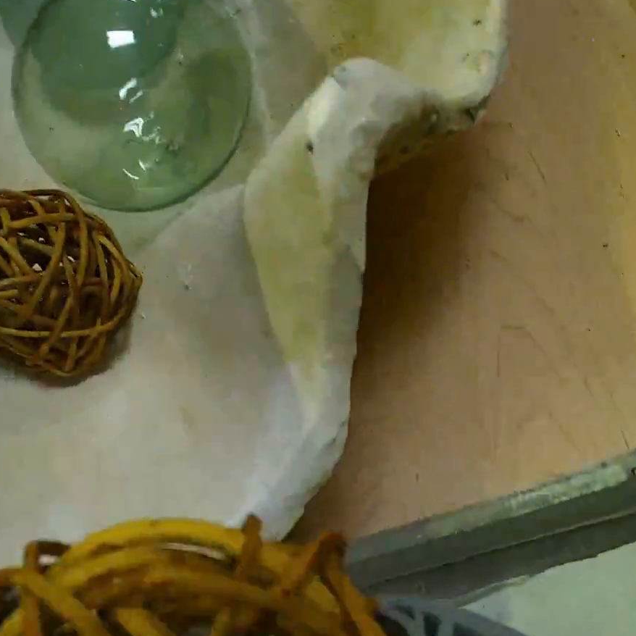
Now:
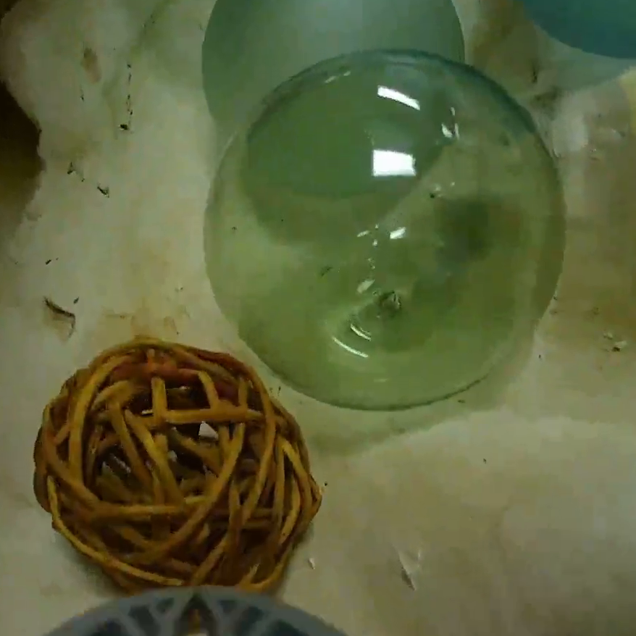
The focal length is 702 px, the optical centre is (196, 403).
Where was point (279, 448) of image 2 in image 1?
[95, 238]
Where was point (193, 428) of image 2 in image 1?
[32, 232]
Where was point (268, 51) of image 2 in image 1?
out of view
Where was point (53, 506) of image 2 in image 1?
out of view
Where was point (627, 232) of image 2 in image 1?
[290, 46]
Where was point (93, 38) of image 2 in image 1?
out of view
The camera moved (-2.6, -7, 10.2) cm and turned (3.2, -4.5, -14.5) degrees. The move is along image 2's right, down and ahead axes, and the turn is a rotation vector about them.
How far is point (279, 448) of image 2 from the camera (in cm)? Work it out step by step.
Match in image 1: (95, 238)
Lens distortion: small
Corrected for the turn = (95, 238) rotated by (-3.2, 4.5, 14.5) degrees = (190, 267)
Shift in y = 267 − 448 = -181 px
Pixels from centre = 267 − 403 = -136 px
Depth = (focal length × move down − pixels from centre × move ahead) ÷ shift = (702 × (-7) − (-136) × 10.2) ÷ (-181) = (-4914 − (-1387.2)) ÷ (-181) = -3526.8 ÷ (-181) = 19.5 cm
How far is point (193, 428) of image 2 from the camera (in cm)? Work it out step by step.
Match in image 1: (32, 232)
Lens distortion: small
Corrected for the turn = (32, 232) rotated by (-3.2, 4.5, 14.5) degrees = (132, 247)
Shift in y = 247 − 428 = -181 px
Pixels from centre = 247 − 403 = -156 px
Depth = (focal length × move down − pixels from centre × move ahead) ÷ shift = (702 × (-7) − (-156) × 10.2) ÷ (-181) = (-4914 − (-1591.2)) ÷ (-181) = -3322.8 ÷ (-181) = 18.4 cm
